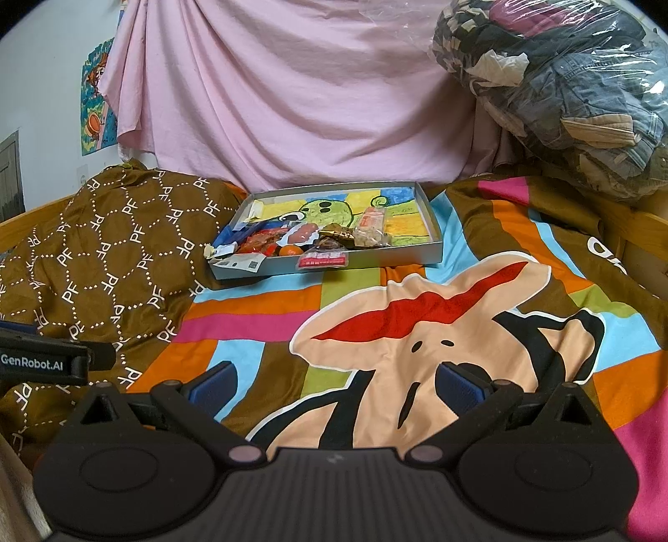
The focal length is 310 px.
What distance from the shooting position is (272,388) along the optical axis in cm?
29.9

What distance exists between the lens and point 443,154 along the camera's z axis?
0.599m

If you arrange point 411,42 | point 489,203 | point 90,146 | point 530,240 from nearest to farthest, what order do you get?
point 530,240, point 489,203, point 411,42, point 90,146

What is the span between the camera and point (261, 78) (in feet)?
1.805

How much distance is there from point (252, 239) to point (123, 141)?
1.759 feet

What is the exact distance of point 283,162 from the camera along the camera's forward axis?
602 millimetres

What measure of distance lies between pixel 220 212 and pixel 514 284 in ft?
1.557

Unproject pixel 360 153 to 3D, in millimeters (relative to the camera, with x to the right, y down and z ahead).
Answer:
(51, -287, 605)

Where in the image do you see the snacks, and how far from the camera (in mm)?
(330, 242), 424 mm

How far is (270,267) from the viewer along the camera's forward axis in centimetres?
43.4

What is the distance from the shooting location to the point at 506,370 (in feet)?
0.744

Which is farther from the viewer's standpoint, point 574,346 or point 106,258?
point 106,258

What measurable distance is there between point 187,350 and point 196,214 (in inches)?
9.68

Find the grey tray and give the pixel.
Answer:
(434, 250)

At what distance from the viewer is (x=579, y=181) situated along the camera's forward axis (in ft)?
1.253

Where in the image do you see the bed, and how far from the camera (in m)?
[259, 329], 0.377 m

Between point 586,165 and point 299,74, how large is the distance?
59.0cm

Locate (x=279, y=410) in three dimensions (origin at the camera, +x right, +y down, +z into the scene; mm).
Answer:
(-54, 112, 270)

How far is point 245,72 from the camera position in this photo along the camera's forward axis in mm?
551

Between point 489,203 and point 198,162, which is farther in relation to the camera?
point 198,162
